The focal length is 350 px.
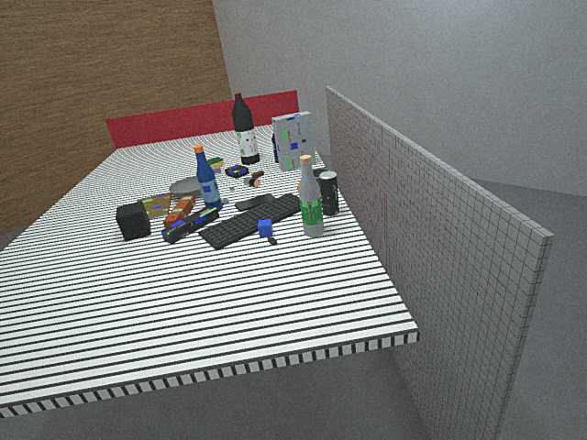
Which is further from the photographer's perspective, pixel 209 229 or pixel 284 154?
pixel 284 154

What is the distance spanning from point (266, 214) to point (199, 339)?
1.642ft

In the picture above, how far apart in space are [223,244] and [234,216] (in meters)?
0.155

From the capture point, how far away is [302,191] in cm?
93.6

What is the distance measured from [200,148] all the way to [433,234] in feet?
2.507

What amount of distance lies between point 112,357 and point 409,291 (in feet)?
3.191

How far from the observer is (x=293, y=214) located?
112.8 centimetres

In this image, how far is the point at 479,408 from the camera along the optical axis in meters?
0.891

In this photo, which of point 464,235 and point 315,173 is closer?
point 464,235

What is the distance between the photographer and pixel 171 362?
670 millimetres

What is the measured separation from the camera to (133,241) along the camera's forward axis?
111.4 cm

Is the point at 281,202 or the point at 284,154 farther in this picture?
the point at 284,154

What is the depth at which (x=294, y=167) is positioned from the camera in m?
1.486

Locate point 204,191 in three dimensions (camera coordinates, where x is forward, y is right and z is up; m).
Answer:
(1.185, -0.305, 0.098)

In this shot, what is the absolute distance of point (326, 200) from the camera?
1.060 metres

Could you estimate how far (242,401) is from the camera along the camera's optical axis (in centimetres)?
154.8

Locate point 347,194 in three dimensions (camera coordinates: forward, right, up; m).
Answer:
(2.093, 0.323, 0.152)
